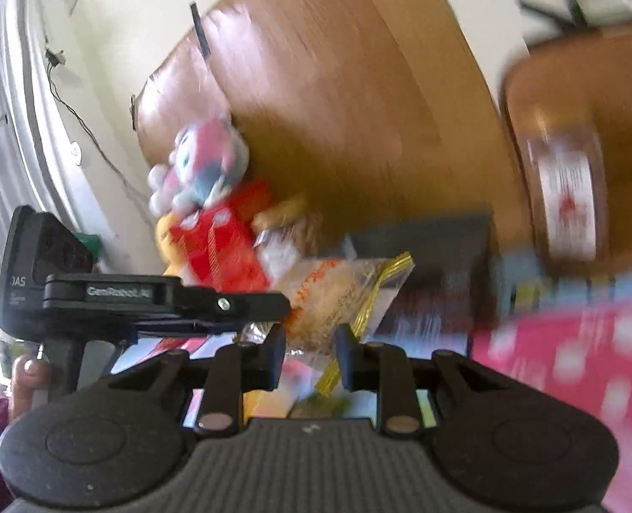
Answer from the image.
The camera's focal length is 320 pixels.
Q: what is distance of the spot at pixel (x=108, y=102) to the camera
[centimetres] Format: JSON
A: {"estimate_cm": 63.9}
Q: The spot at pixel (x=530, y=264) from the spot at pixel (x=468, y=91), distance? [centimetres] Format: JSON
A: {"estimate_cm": 21.0}
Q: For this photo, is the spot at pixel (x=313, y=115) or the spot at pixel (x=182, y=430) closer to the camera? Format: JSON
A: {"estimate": "spot at pixel (x=182, y=430)"}
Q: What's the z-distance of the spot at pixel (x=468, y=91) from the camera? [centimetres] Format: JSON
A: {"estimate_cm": 28.5}
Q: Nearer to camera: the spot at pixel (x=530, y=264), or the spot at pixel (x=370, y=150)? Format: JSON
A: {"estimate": "spot at pixel (x=530, y=264)"}
